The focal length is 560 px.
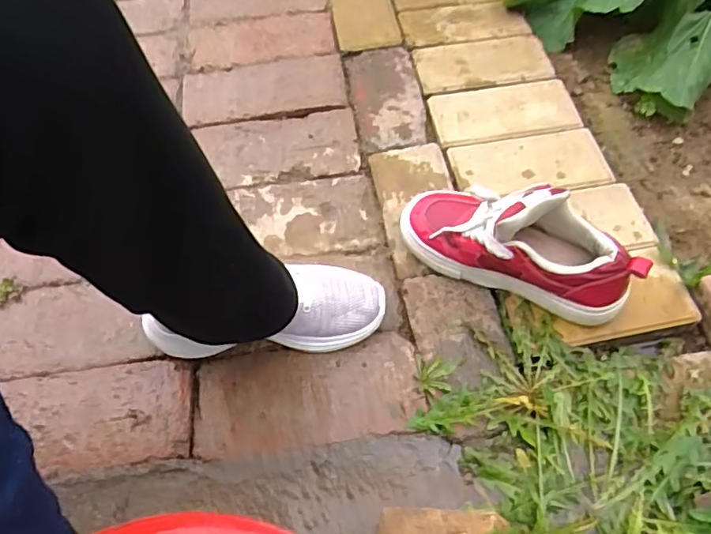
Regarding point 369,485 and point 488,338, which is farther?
point 488,338

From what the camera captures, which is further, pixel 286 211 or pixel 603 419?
pixel 286 211

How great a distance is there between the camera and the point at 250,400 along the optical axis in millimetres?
580

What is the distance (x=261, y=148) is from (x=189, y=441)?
38.3cm

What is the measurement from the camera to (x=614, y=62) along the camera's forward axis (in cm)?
81.5

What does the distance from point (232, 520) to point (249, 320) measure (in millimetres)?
166

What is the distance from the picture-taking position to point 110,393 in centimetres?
58.2

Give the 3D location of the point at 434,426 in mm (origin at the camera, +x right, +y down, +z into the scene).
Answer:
(78, 156, 547)

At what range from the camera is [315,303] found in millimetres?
565

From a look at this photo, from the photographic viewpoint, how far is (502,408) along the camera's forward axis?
0.54 meters

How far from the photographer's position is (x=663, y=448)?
52.2cm

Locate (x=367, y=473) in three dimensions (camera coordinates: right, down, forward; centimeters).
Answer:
(1.2, 19.6, 53.2)

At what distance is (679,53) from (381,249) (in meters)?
0.50

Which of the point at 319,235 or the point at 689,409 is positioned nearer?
the point at 689,409

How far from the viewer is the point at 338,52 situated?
0.82 meters

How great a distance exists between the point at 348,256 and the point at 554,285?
0.24 meters

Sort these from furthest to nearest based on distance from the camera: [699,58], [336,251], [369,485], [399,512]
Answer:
[699,58] → [336,251] → [369,485] → [399,512]

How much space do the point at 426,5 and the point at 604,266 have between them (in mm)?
550

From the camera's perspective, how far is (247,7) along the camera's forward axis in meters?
0.91

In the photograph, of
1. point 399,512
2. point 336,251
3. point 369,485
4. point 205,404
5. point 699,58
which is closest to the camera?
point 399,512

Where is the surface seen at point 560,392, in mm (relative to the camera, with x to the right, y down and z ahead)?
(201, 124, 548)

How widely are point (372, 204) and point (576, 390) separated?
317mm

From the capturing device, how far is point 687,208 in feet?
2.27
